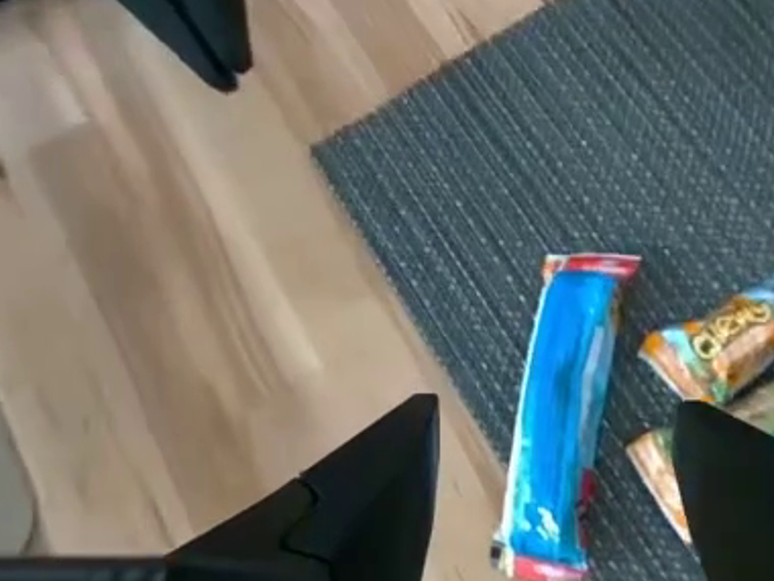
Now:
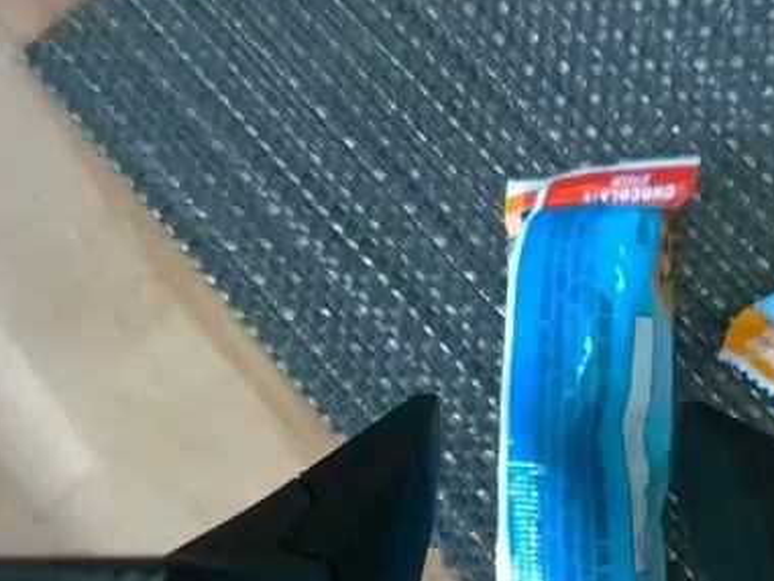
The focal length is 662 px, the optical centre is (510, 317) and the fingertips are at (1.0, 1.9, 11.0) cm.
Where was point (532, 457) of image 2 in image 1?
[538, 382]
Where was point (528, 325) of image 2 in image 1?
[546, 325]
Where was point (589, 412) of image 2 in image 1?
[567, 366]
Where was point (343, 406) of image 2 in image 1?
[447, 353]
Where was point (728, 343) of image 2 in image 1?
[643, 349]
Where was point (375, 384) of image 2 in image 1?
[466, 345]
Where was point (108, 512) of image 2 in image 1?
[324, 392]
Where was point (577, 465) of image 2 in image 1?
[558, 391]
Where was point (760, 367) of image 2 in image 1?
[658, 363]
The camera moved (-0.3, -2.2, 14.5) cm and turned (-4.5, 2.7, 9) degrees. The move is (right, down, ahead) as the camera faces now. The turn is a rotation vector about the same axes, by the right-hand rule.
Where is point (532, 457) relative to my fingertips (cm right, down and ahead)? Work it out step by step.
In image 1: (538, 382)
Lens distortion: small
With the camera's turn undone = (538, 382) rotated by (4.5, -2.7, -9) degrees = (513, 327)
Disparity in y = 327 - 457 = -130 px
Pixels from centre = 327 - 317 = 10 px
Depth = (focal length * move down - pixels from centre * move ahead) / disparity = (662 * (-2.2) - 10 * 14.5) / (-130) = (-1456.4 - 145) / (-130) = -1601.4 / (-130) = 12.3 cm
Right of the camera = (x - centre x) * depth / focal length = (532 - 510) * 12.3 / 662 = 0.4 cm
Down from the camera = (y - centre y) * depth / focal length = (457 - 317) * 12.3 / 662 = 2.6 cm
Offset = (right, down, depth) - fingertips = (0.4, 2.6, 12.3) - (1.0, 1.9, 11.0) = (-0.6, 0.7, 1.3) cm
Is that point where the fingertips would close? maybe
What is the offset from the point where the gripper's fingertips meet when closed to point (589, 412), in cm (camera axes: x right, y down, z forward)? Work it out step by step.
In image 1: (567, 366)
Lens distortion: small
With the camera's turn undone = (567, 366) rotated by (4.5, -2.7, -9) degrees = (539, 307)
Disparity in y = 307 - 412 = -105 px
Pixels from centre = 307 - 317 = -10 px
Depth = (focal length * move down - pixels from centre * move ahead) / disparity = (662 * (-2.2) - (-10) * 14.5) / (-105) = (-1456.4 - (-145)) / (-105) = -1311.4 / (-105) = 12.5 cm
Right of the camera = (x - centre x) * depth / focal length = (589 - 510) * 12.5 / 662 = 1.5 cm
Down from the camera = (y - centre y) * depth / focal length = (412 - 317) * 12.5 / 662 = 1.8 cm
Offset = (right, down, depth) - fingertips = (1.5, 1.8, 12.5) - (1.0, 1.9, 11.0) = (0.5, -0.1, 1.5) cm
Is that point where the fingertips would close? no
